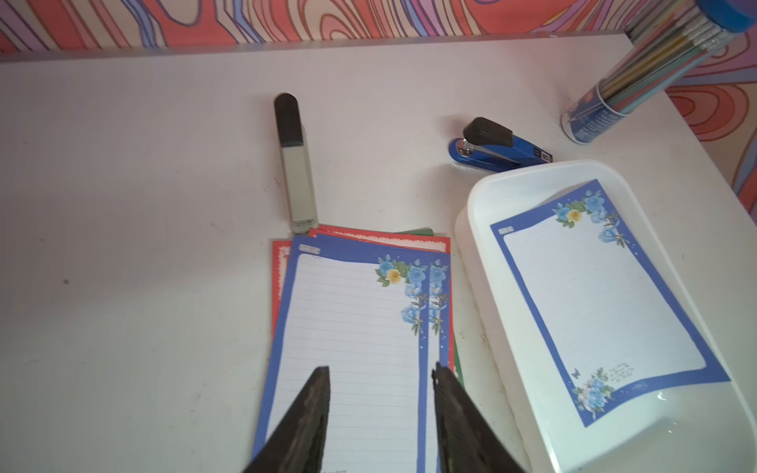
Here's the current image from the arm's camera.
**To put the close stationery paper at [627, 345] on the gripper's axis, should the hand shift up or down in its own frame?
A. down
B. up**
A

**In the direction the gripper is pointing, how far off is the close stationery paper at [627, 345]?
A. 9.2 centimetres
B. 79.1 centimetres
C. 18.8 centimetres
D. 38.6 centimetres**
C

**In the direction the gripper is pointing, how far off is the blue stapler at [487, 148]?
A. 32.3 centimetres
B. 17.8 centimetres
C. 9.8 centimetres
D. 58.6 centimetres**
A

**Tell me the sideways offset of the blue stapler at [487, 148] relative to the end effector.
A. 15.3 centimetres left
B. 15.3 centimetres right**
B

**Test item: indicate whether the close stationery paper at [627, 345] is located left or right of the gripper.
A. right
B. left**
A

